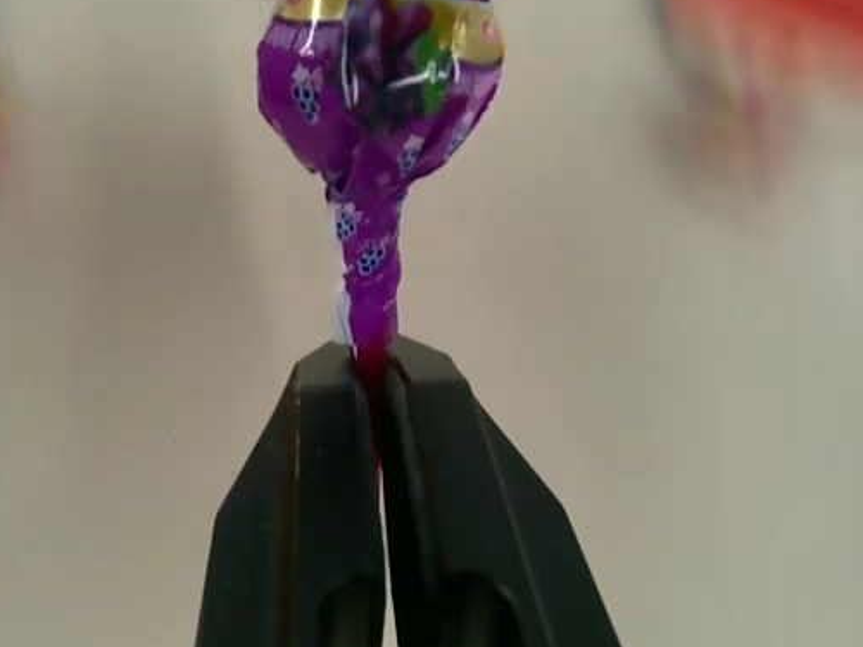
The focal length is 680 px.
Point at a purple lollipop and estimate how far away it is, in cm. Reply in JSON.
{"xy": [380, 54], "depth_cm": 7.9}
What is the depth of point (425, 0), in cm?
7.8
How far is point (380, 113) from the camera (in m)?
0.080
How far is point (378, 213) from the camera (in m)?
0.084
